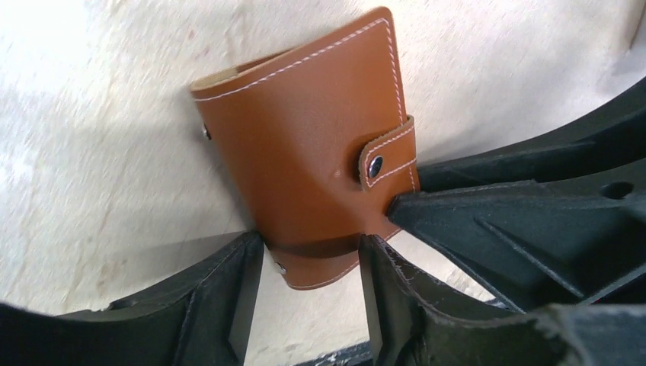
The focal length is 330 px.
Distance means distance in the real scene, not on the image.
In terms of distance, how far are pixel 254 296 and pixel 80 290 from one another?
0.218ft

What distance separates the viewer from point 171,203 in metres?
0.126

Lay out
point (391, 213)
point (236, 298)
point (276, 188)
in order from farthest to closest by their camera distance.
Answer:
1. point (391, 213)
2. point (276, 188)
3. point (236, 298)

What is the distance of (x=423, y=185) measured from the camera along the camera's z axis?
168 mm

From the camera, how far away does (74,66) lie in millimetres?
95

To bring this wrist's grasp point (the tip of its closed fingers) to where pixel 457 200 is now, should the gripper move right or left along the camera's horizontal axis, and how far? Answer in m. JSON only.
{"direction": "right", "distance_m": 0.062}

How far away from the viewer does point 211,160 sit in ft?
0.416

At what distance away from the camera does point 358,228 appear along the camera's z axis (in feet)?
0.487

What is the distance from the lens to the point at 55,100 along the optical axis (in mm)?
96

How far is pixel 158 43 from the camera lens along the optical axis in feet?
0.336

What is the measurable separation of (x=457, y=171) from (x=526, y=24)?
9.4 centimetres

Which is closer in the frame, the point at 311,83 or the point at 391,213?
the point at 311,83

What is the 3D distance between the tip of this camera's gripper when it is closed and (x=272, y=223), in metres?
0.023

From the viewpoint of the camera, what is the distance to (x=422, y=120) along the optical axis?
170mm

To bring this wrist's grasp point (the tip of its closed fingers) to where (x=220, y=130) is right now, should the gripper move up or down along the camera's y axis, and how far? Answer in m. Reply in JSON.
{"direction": "up", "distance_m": 0.043}

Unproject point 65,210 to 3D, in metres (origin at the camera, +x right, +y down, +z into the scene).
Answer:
(-0.089, 0.008, 0.110)

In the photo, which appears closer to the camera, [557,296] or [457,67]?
[557,296]

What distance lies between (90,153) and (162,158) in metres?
0.022

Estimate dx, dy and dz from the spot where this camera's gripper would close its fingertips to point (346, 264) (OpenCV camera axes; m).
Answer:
(0.017, 0.014, 0.010)

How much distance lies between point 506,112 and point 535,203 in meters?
0.098

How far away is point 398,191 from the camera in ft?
0.500

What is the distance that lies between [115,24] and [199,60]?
2.5 centimetres

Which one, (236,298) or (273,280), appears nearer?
(236,298)

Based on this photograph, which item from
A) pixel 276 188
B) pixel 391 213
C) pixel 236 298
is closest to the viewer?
pixel 236 298

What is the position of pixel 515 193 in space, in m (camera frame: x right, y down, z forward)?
(0.075, 0.003, 0.130)

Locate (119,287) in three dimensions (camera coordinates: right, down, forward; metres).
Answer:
(-0.084, 0.041, 0.130)

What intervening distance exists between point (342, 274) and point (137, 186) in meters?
0.098
